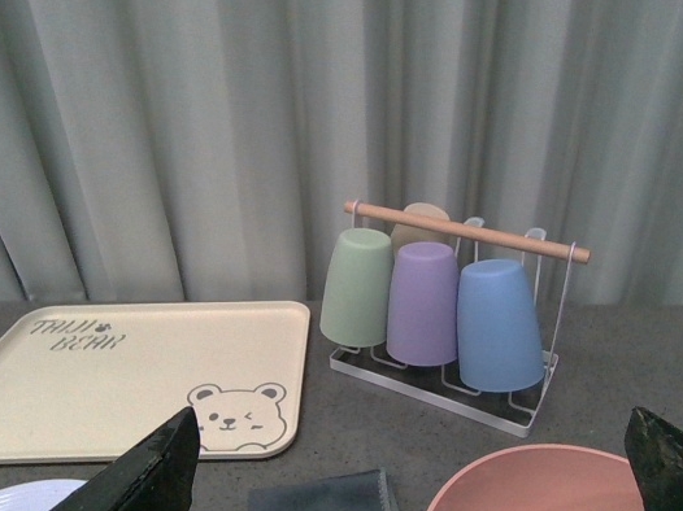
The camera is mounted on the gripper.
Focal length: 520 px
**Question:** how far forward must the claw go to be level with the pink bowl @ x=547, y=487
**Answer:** 17.8 cm

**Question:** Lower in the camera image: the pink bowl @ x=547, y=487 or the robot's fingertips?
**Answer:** the pink bowl @ x=547, y=487

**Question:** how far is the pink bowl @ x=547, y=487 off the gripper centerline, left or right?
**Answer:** right by 12.6 cm

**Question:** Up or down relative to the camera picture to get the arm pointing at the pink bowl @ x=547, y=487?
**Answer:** down

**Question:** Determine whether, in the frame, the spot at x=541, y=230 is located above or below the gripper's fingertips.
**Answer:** above

